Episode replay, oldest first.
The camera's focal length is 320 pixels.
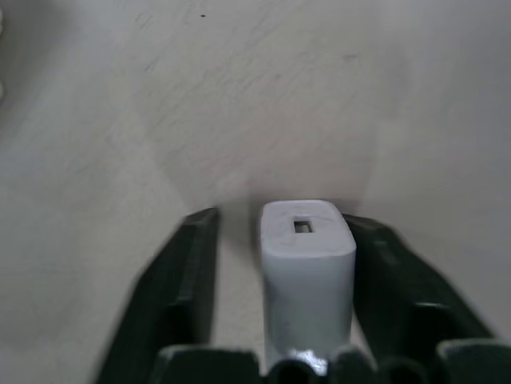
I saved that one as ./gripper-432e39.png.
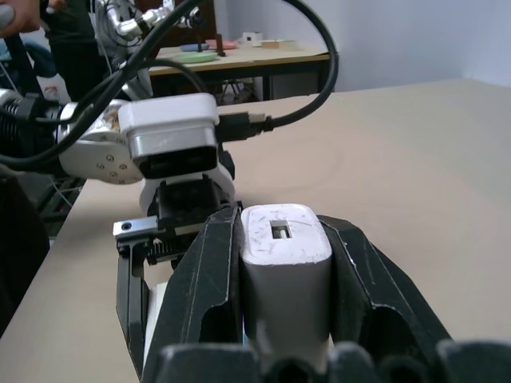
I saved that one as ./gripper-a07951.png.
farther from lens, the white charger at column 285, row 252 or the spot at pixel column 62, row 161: The spot at pixel column 62, row 161
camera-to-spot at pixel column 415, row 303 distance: 6.0 cm
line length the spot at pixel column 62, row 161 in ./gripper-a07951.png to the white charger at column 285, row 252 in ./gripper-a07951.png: 24.4 cm
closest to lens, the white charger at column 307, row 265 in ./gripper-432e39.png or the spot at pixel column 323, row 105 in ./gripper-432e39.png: The white charger at column 307, row 265 in ./gripper-432e39.png
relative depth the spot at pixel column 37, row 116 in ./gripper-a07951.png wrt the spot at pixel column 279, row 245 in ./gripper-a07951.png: 15.8 cm
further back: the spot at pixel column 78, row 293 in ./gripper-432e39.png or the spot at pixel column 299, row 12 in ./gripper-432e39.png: The spot at pixel column 78, row 293 in ./gripper-432e39.png
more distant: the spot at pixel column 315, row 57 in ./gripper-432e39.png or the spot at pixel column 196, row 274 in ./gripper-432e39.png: The spot at pixel column 315, row 57 in ./gripper-432e39.png
